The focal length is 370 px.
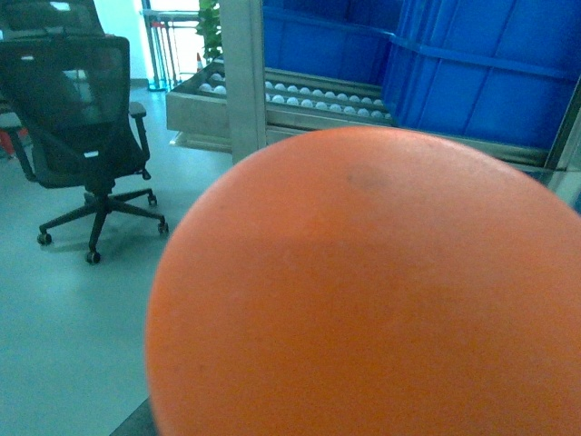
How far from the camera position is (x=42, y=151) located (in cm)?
157.9

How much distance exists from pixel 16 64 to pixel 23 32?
0.119m

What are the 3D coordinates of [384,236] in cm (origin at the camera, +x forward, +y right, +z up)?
(6.6, 1.6, -0.2)

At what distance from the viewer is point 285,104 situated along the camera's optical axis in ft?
2.941

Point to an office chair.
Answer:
(82,136)

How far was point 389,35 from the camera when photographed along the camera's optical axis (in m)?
1.019

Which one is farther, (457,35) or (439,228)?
(457,35)

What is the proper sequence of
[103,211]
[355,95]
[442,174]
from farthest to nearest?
1. [103,211]
2. [355,95]
3. [442,174]

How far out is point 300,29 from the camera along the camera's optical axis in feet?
3.588

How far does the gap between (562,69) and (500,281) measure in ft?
2.802

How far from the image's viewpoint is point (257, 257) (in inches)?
2.57

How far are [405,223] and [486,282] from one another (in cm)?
1.7

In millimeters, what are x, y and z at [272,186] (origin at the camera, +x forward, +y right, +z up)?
(76, -5, 8)

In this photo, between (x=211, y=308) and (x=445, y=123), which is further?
(x=445, y=123)

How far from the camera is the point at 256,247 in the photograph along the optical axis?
0.066 metres

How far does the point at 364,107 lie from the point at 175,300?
3.320ft

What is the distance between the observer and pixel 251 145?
0.677 meters

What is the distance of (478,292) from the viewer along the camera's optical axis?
61mm
